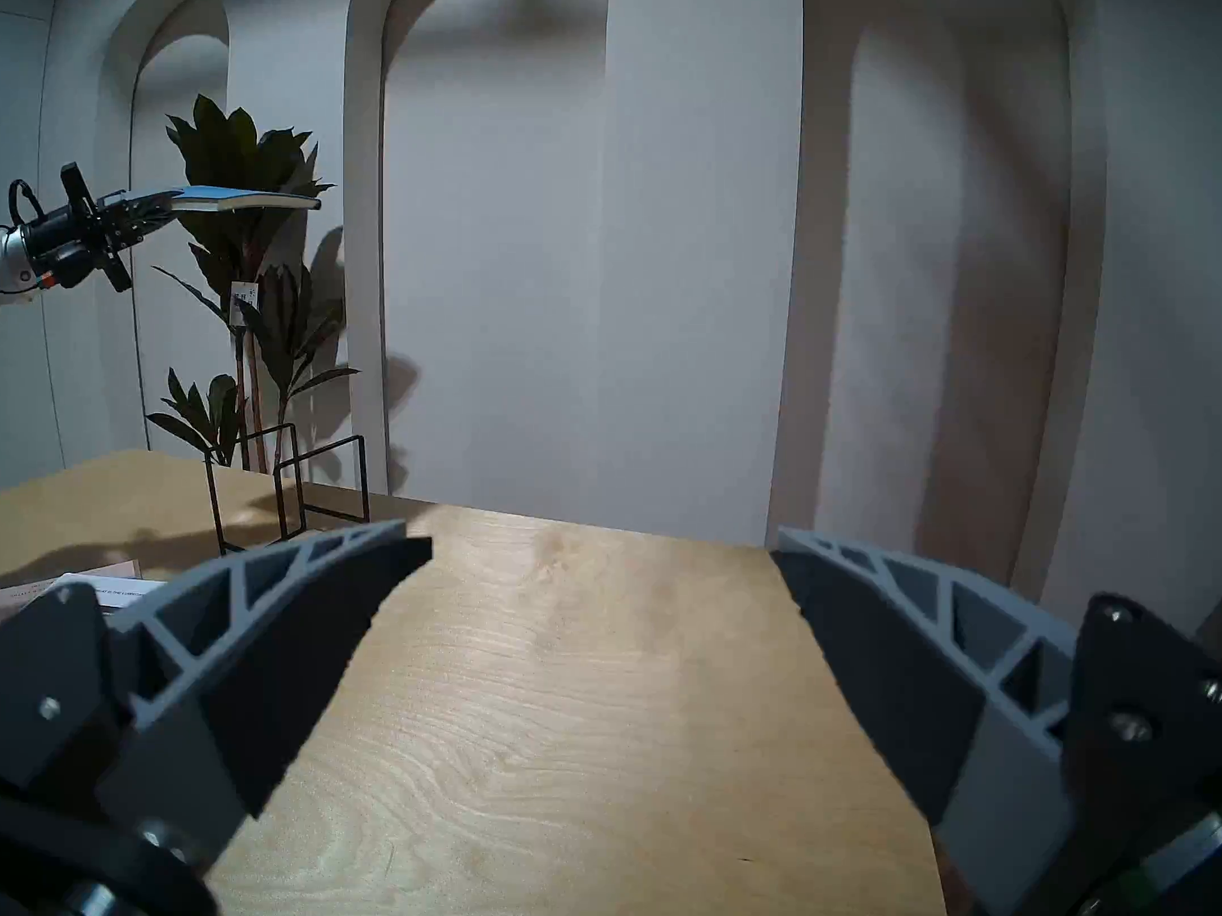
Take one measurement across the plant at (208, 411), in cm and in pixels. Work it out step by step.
Real size ≈ 22.7 cm
Edges: (170, 393), (240, 427)
Size in pixels = sqrt((240 - 170)^2 + (427 - 393)^2) = 78 px
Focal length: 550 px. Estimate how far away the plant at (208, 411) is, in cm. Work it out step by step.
Distance from the camera = focal length * real size / size in pixels = 550 * 22.7 / 78 = 160.1 cm
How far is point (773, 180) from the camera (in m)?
1.323
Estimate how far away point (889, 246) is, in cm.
145.5
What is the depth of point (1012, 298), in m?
1.393
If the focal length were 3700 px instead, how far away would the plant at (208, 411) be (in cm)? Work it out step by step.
Distance from the camera = focal length * real size / size in pixels = 3700 * 22.7 / 78 = 1076.8 cm
